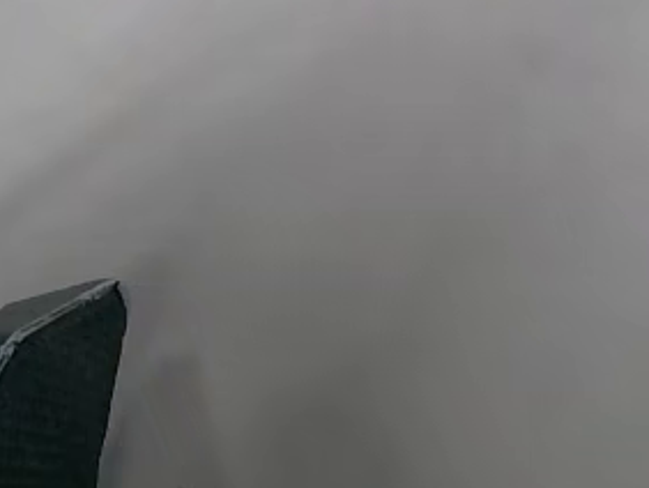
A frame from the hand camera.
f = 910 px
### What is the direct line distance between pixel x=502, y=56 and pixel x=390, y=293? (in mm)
55 millimeters.

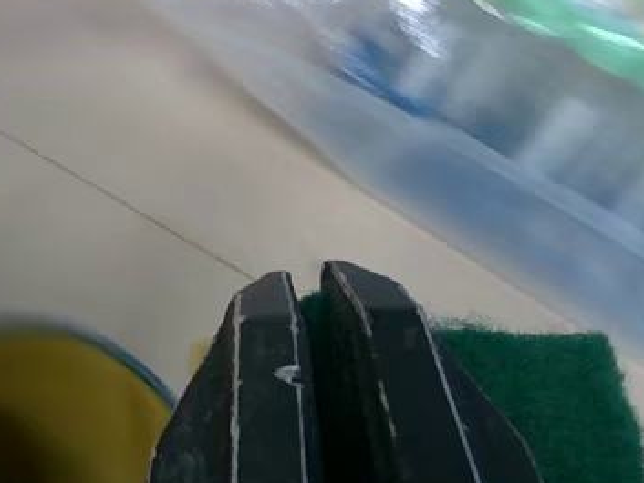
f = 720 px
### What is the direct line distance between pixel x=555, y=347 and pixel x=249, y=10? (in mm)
273 millimeters.

